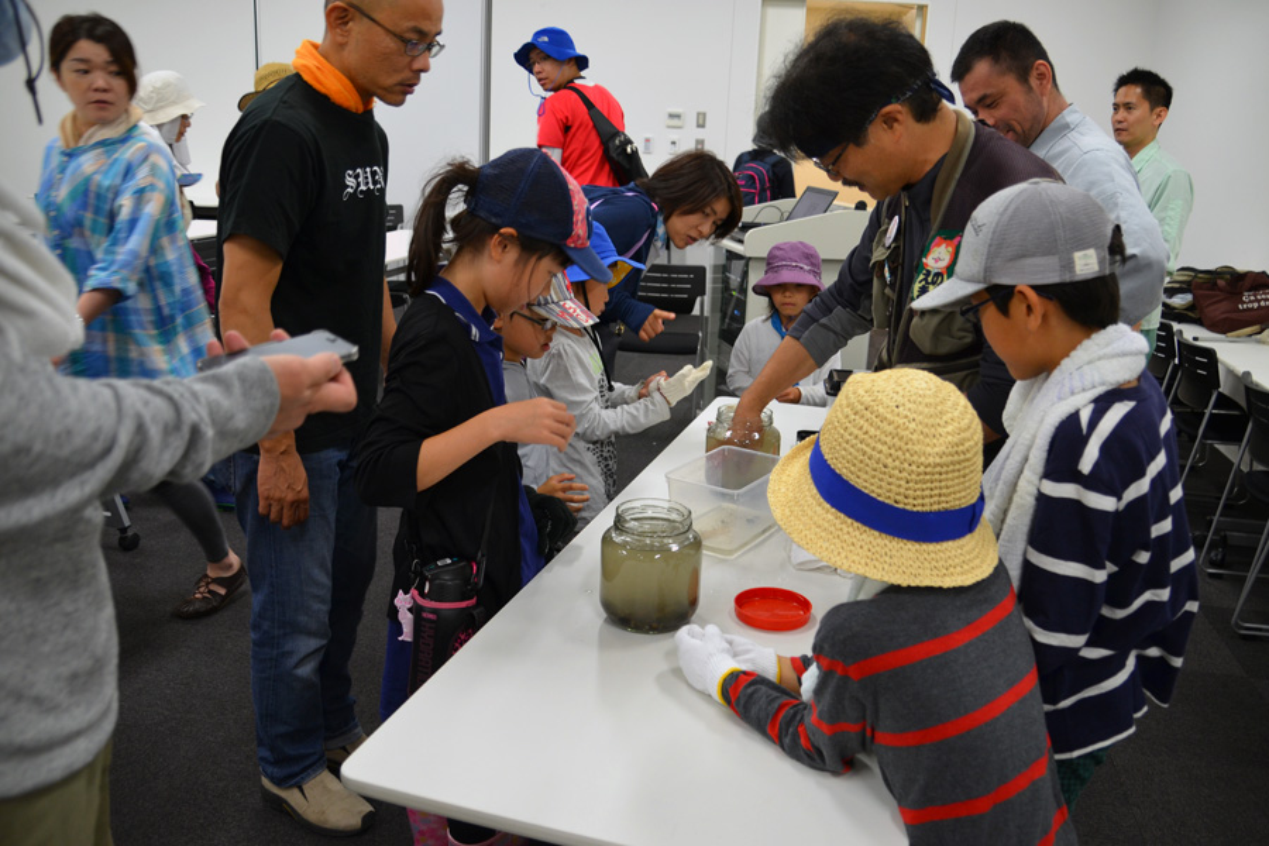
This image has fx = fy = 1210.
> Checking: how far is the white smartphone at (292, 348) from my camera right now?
The camera is 44.1 inches from the white smartphone at (292, 348).
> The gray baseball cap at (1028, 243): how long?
I'd put the gray baseball cap at (1028, 243) at 9.4 inches.
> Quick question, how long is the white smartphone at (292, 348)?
I'd guess 5.9 inches.
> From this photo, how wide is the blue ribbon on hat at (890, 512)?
Best guess: 1.2 inches.
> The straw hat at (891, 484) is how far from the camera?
Approximately 46.5 inches.
